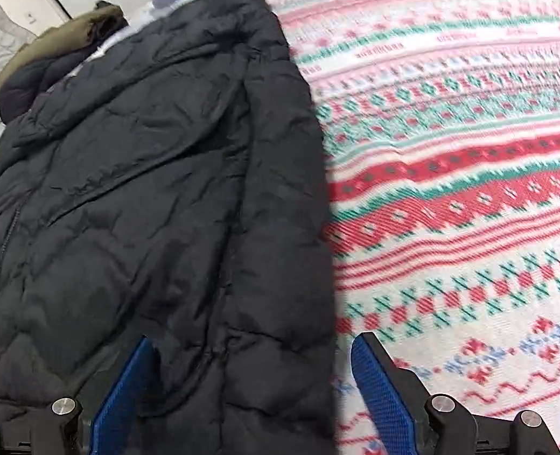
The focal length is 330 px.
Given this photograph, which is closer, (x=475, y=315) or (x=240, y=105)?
(x=475, y=315)

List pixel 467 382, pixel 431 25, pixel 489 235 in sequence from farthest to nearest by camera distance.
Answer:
1. pixel 431 25
2. pixel 489 235
3. pixel 467 382

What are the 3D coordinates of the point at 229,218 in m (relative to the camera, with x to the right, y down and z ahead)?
(-0.023, -0.004, 0.153)

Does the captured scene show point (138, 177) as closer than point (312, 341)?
No

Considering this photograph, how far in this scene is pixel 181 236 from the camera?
151 millimetres

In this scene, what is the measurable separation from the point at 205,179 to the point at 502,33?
0.894ft

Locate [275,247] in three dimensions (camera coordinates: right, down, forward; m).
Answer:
(-0.002, 0.008, 0.130)

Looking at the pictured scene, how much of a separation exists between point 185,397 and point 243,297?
0.045 metres

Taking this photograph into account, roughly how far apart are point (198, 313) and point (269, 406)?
1.97 inches

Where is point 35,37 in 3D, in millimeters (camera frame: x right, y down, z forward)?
(-1172, -975, 1105)

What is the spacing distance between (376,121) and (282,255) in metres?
0.104

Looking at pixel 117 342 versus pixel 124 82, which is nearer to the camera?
pixel 117 342

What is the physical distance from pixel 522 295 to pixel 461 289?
27 mm

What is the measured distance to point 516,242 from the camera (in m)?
0.116

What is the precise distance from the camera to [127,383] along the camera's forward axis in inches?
3.20

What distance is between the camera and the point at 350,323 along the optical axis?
0.123m

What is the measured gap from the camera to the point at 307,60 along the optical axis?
0.249m

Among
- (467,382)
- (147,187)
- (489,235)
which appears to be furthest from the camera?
(147,187)

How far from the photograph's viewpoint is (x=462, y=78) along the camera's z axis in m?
0.182

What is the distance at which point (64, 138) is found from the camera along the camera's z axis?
31.5cm

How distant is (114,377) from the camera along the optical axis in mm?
80

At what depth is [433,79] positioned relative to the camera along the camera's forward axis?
7.44 inches

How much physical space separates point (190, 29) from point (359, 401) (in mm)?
334
